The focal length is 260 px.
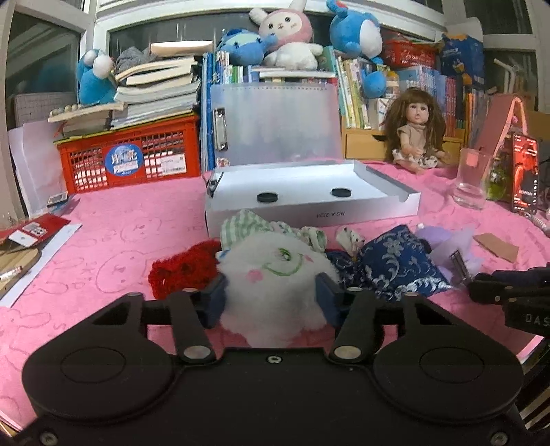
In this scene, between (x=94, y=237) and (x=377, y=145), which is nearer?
(x=94, y=237)

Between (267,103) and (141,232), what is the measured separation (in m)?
0.417

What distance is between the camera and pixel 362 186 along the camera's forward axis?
456mm

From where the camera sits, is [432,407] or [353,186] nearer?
[432,407]

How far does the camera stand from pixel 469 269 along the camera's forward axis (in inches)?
7.04

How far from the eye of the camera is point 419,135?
0.582 m

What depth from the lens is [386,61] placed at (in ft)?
2.247

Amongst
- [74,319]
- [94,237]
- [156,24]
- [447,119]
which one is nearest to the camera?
[74,319]

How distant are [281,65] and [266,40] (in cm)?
8.0

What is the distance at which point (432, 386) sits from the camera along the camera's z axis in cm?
4.0

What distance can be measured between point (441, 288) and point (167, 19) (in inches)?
37.52

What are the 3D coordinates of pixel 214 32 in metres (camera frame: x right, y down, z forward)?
(-0.201, -0.622, 0.685)

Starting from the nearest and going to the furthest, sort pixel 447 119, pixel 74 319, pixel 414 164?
pixel 74 319, pixel 414 164, pixel 447 119

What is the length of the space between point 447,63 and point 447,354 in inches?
41.86

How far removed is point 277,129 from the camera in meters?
0.589

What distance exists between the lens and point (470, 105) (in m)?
0.632

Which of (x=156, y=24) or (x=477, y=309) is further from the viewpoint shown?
(x=156, y=24)

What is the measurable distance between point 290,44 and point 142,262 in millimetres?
667

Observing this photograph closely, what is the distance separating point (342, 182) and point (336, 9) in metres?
0.553

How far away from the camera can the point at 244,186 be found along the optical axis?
465 millimetres

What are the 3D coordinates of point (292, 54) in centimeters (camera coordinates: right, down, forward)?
(5.0, -43.7, 59.4)

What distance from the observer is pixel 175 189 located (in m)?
0.484

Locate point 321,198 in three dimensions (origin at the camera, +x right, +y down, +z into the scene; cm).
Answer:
(7.5, -2.9, 40.4)
